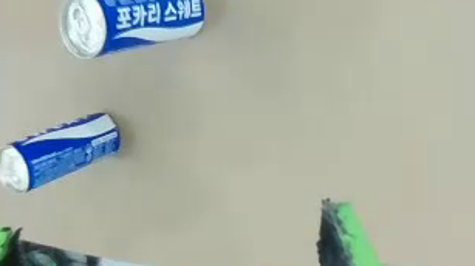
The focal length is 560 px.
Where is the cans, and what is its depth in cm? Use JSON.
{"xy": [58, 149], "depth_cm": 54.5}
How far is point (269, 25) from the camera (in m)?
0.478
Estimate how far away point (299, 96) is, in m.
0.472
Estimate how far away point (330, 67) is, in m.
0.450
